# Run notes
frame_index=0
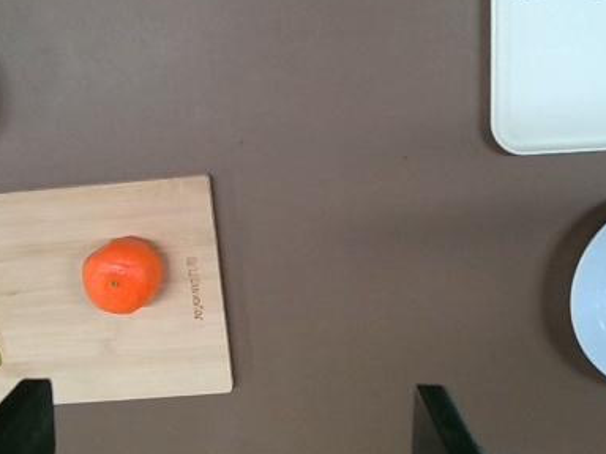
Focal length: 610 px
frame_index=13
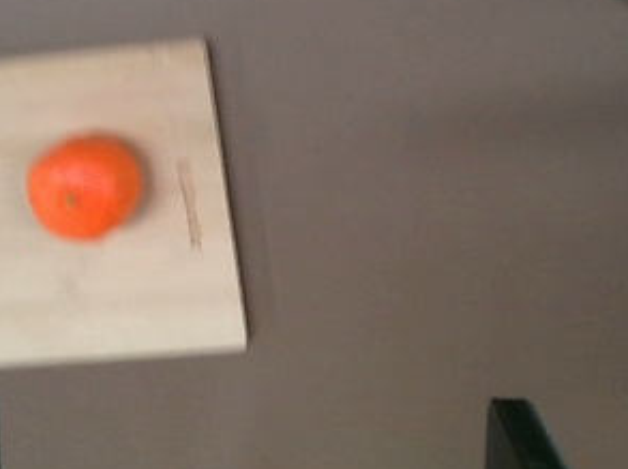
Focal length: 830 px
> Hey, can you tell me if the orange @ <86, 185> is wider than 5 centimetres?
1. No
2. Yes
2.
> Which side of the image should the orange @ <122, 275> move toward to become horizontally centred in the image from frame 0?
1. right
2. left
1.
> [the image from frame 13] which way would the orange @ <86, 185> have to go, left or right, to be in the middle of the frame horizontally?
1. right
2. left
1.
